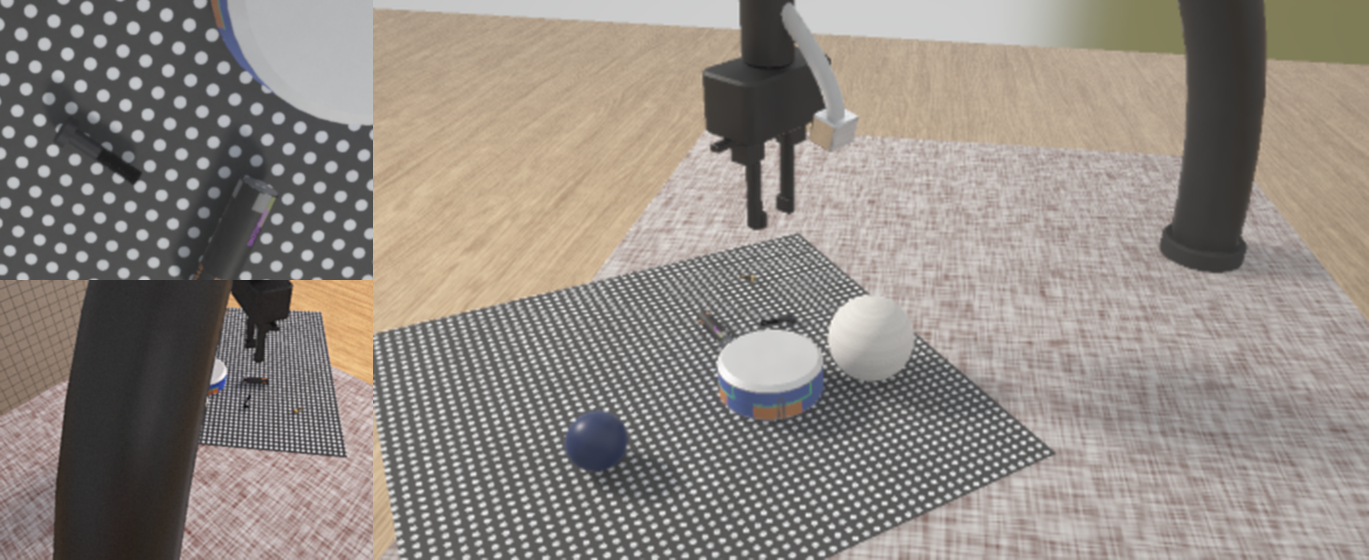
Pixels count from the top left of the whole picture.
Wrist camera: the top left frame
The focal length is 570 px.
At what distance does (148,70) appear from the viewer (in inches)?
7.64

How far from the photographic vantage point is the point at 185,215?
0.694 feet

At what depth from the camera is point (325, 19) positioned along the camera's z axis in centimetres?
16.1

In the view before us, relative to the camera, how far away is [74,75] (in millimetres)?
191

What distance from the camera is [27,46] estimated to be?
18.6cm

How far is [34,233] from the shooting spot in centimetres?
20.6

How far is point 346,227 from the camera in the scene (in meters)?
0.22
